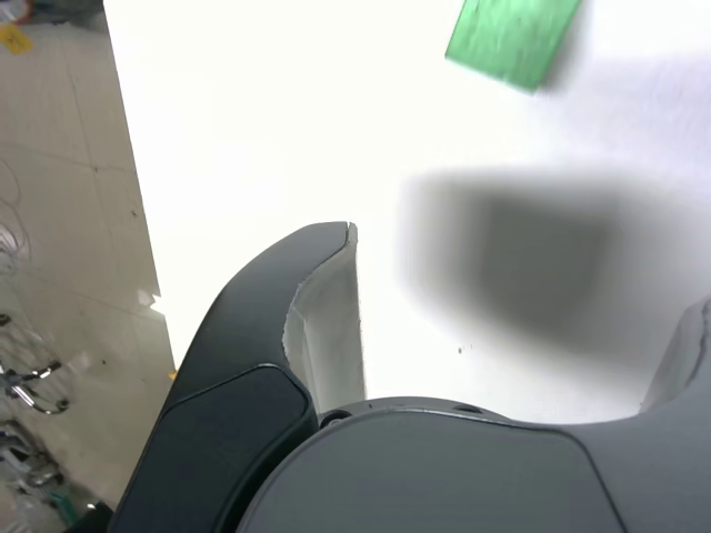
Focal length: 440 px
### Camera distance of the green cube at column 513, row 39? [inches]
6.5 inches

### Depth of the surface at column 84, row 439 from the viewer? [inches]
97.0 inches

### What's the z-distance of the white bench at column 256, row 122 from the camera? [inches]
10.8 inches

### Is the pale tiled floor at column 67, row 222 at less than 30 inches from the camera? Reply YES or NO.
NO

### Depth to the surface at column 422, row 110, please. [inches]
9.1 inches

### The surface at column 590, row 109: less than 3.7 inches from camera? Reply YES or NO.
NO

